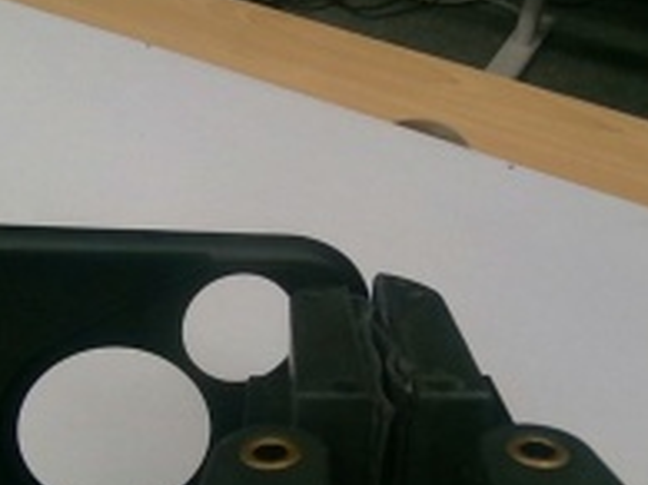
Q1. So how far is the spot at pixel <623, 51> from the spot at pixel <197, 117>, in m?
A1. 1.627 m.

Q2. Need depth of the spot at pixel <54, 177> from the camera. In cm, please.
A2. 31.5 cm.

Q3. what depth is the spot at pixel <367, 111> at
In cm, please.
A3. 39.4 cm.

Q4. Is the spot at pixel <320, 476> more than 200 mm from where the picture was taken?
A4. No.

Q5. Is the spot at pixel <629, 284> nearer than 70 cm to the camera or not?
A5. Yes.

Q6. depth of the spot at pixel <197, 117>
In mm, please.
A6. 350 mm.

